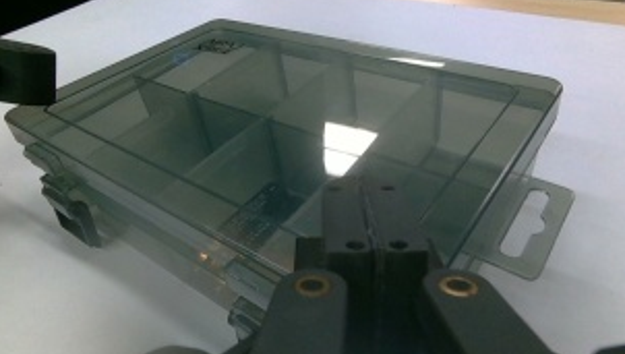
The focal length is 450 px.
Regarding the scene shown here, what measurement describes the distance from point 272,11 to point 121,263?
284 mm

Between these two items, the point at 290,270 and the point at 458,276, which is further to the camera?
the point at 290,270

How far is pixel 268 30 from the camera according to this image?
25.5 centimetres

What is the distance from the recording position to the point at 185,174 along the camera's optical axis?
16.7cm

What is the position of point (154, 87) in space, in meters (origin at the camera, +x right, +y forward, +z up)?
(-0.081, 0.232, 0.045)

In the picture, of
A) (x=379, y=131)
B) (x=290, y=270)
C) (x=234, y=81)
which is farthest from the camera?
(x=234, y=81)

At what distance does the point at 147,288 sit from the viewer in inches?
7.01

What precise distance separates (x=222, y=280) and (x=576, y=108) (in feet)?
0.670

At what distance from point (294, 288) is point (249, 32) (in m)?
0.215

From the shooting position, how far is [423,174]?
0.461 feet

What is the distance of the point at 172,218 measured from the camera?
0.147 m

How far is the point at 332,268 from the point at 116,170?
4.83 inches

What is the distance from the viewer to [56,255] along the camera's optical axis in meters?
0.200

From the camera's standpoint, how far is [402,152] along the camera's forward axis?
0.519 feet

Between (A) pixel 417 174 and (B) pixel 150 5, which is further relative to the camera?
(B) pixel 150 5

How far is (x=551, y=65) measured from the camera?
26.9cm

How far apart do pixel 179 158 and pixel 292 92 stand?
0.062 m

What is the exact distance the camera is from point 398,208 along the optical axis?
0.091 meters

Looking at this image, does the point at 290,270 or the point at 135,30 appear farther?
the point at 135,30

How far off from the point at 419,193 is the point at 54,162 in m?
0.147

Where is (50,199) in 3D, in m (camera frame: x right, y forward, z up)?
(-0.110, 0.190, -0.010)

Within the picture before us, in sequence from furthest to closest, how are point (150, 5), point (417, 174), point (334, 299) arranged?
point (150, 5) > point (417, 174) > point (334, 299)

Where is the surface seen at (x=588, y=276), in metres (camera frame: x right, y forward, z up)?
(0.097, 0.155, -0.035)
